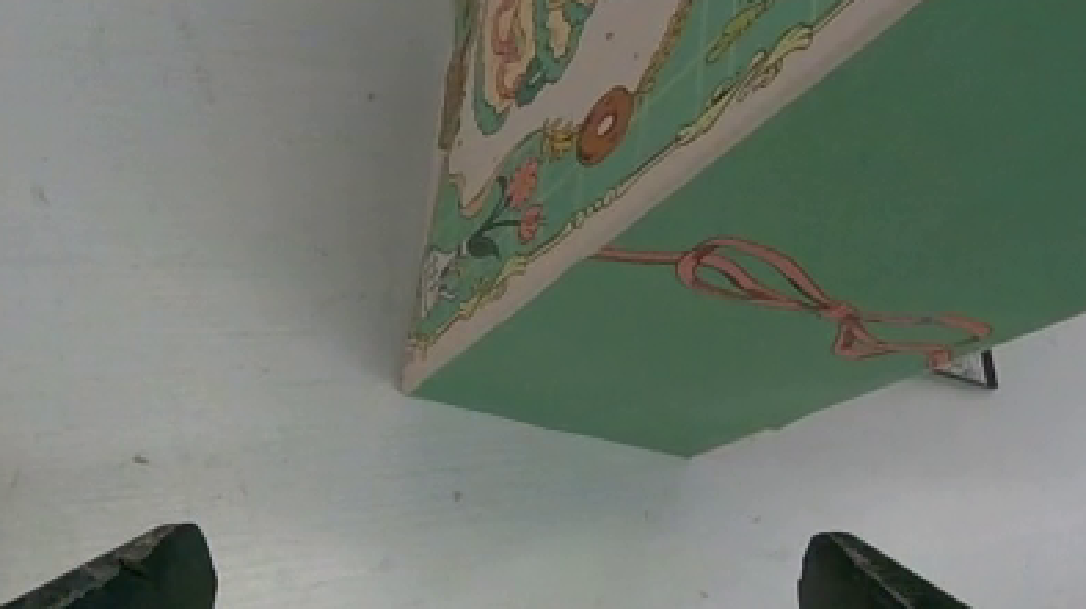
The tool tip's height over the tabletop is 17.5 cm.
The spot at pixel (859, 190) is 16.5 cm above the tabletop.
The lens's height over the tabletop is 31.1 cm.
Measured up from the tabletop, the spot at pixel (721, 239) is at 13.5 cm.
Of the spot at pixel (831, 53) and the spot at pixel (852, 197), the spot at pixel (831, 53) is higher.
